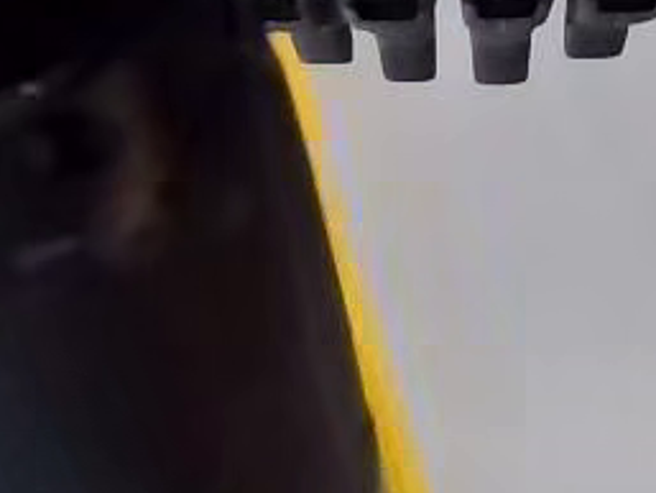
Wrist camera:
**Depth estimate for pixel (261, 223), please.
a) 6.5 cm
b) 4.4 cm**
a

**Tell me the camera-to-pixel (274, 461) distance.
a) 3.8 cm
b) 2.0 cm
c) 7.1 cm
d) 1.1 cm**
c

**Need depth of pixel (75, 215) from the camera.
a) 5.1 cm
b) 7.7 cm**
a

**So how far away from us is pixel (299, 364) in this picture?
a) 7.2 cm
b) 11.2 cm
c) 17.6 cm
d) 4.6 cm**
a

